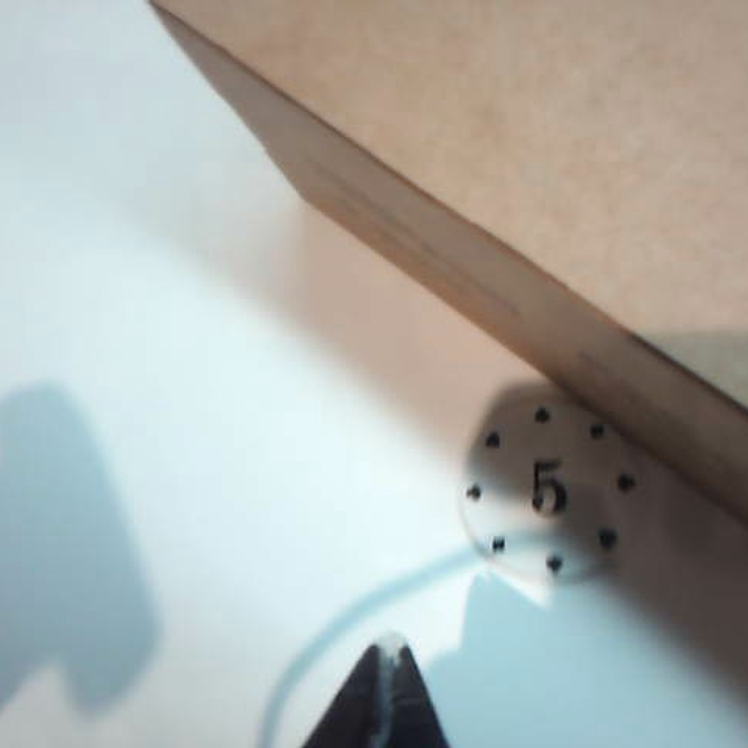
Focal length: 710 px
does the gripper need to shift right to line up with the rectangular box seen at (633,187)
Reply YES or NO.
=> YES
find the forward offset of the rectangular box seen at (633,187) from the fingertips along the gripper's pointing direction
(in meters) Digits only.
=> 0.030
